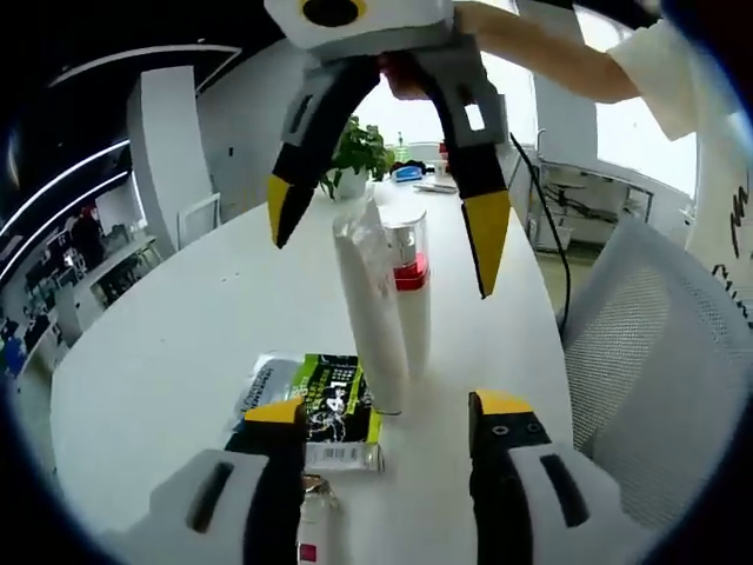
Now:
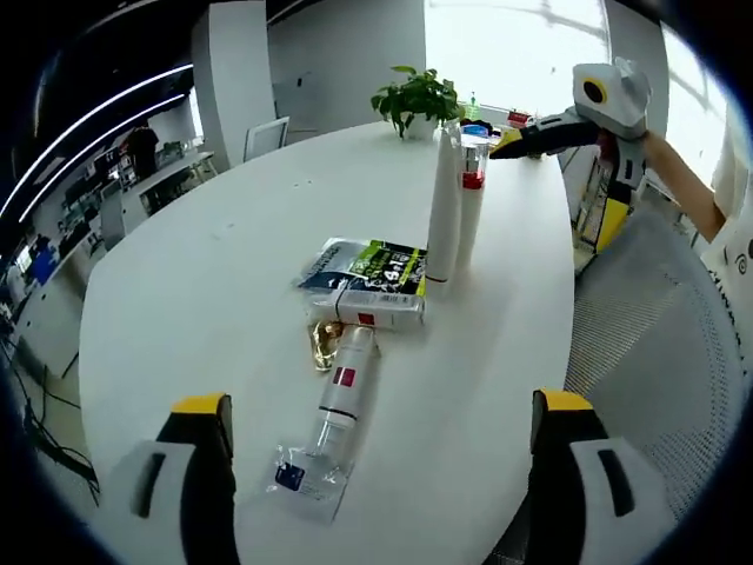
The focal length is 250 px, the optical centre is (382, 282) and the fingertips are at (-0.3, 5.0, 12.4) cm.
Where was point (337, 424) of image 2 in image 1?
out of view
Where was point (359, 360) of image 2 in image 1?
[316, 534]
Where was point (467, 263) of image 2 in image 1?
[425, 367]
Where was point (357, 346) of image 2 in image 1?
[308, 518]
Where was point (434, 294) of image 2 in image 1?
[391, 423]
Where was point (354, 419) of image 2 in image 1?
out of view
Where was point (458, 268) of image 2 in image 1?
[414, 384]
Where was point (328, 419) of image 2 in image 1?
out of view
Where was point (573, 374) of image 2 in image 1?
[576, 441]
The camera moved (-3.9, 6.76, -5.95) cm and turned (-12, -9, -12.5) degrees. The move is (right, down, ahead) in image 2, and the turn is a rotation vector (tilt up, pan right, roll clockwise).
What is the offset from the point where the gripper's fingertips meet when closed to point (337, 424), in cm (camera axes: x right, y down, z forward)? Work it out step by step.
Match in image 1: out of view, so can't triangulate
Depth ≈ 15.9 cm
Right of the camera ≈ -3.3 cm
Down from the camera ≈ 10.4 cm
From the fingertips = (right, down, depth) - fingertips = (-3.3, 10.4, 15.9) - (-0.3, 5.0, 12.4) = (-3.0, 5.4, 3.5) cm
Would the fingertips close on that exact spot? no
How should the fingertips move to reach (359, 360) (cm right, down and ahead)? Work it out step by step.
Match in image 1: (316, 534)
Lens distortion: too large to triangulate
Depth ≈ 19.4 cm
Right of the camera ≈ -1.8 cm
Down from the camera ≈ 6.3 cm
From the fingertips = (right, down, depth) - fingertips = (-1.8, 6.3, 19.4) - (-0.3, 5.0, 12.4) = (-1.5, 1.3, 7.0) cm
Would the fingertips close on that exact spot? no
